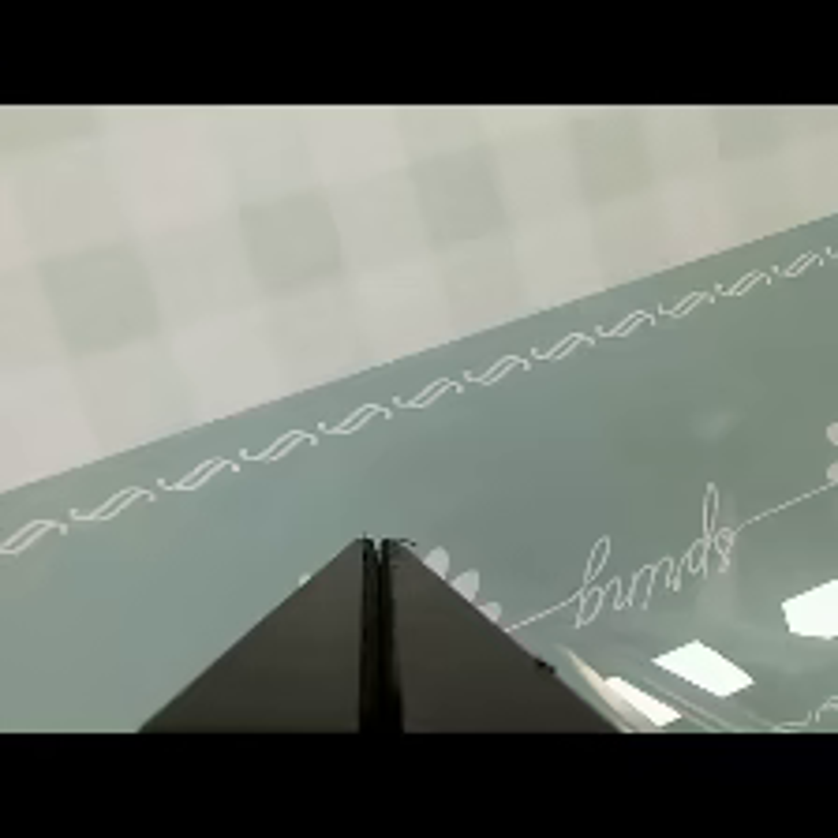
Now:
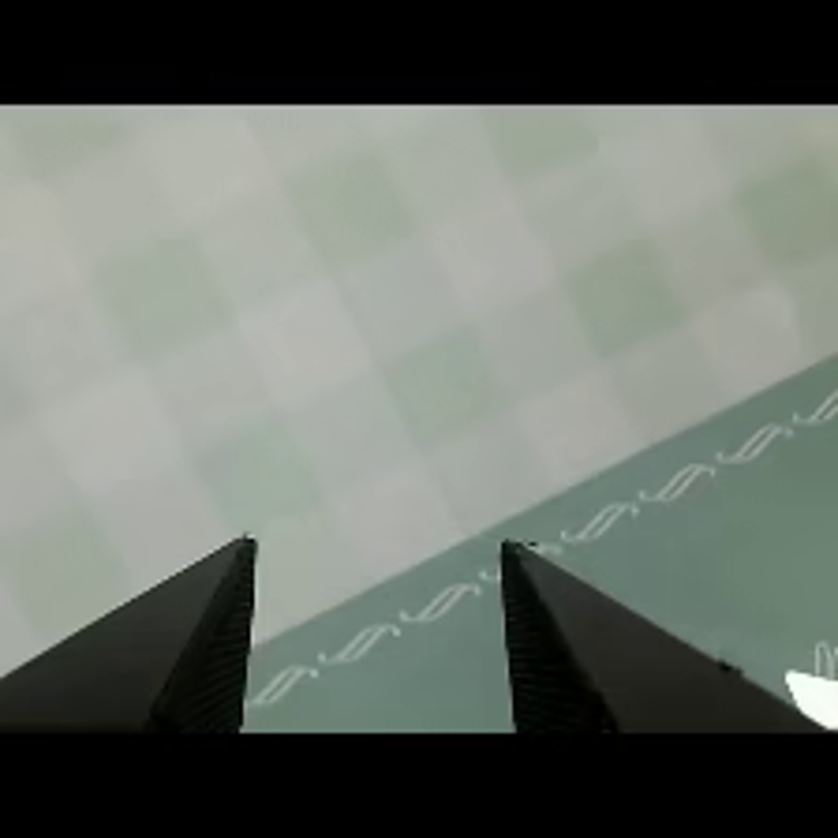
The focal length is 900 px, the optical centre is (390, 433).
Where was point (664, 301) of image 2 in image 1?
[633, 172]
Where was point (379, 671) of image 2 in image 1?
[367, 440]
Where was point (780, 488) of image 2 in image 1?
[699, 344]
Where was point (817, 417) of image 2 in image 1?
[732, 292]
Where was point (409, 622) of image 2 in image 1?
[399, 401]
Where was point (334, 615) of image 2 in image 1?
[336, 382]
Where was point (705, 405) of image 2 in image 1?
[653, 264]
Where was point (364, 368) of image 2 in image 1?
[393, 169]
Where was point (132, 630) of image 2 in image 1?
on the gripper
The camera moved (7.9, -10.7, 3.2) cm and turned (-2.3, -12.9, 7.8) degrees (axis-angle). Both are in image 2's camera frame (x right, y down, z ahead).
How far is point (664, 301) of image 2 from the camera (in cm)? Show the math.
Same point in image 1: (633, 172)
Lens distortion: small
Corrected for the turn = (633, 172) rotated by (2.3, 12.9, -7.8) degrees = (827, 58)
Disparity in y = 58 - 301 = -243 px
Pixels from centre = 58 - 433 = -375 px
Depth = (focal length * move down - pixels from centre * move ahead) / disparity = (900 * (-10.7) - (-375) * 3.2) / (-243) = (-9630 - (-1200)) / (-243) = -8430 / (-243) = 34.7 cm
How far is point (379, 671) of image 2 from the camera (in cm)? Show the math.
Same point in image 1: (367, 440)
Lens distortion: small
Corrected for the turn = (367, 440) rotated by (2.3, 12.9, -7.8) degrees = (570, 393)
Disparity in y = 393 - 671 = -278 px
Pixels from centre = 393 - 433 = -40 px
Depth = (focal length * move down - pixels from centre * move ahead) / disparity = (900 * (-10.7) - (-40) * 3.2) / (-278) = (-9630 - (-128)) / (-278) = -9502 / (-278) = 34.2 cm
